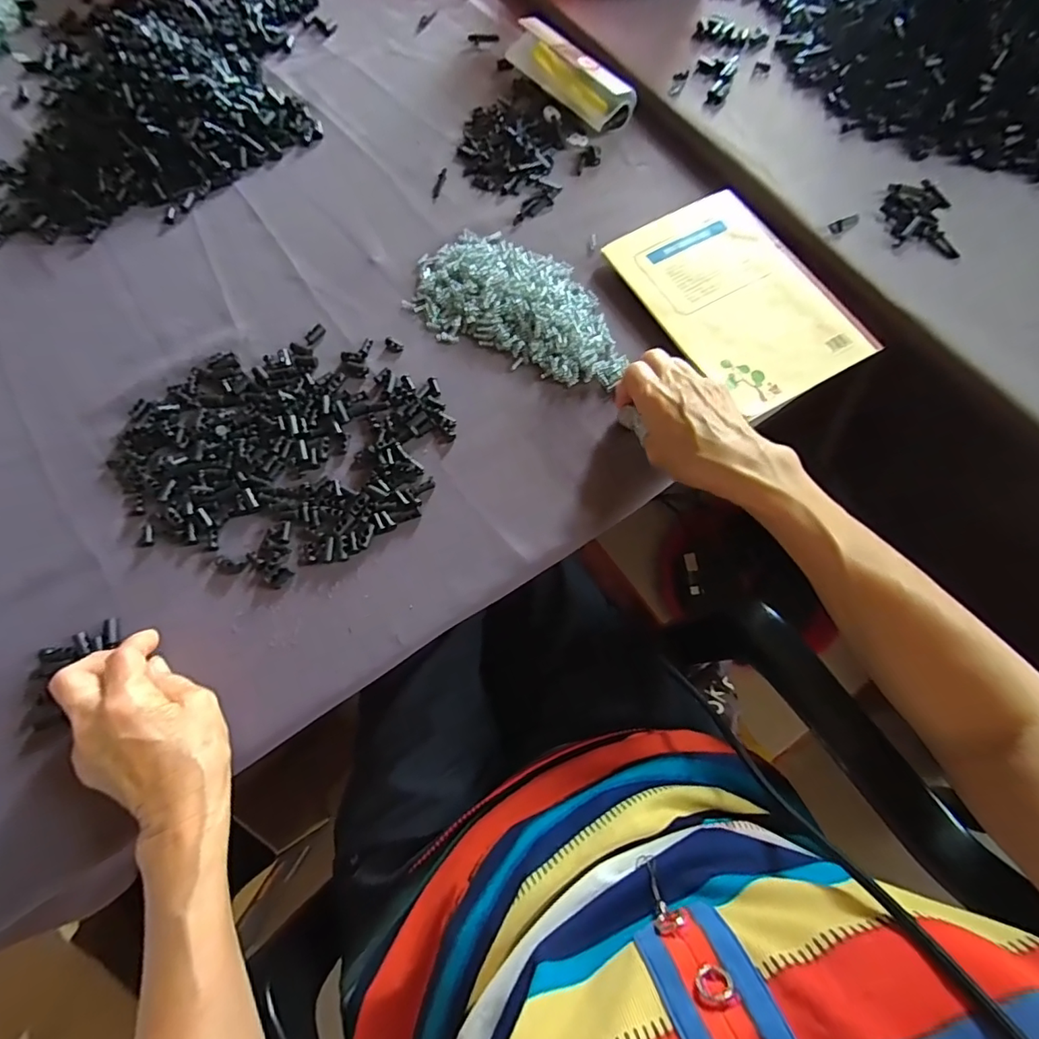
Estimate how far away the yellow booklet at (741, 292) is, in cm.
43.7
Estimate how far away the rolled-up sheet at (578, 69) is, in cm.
52.7
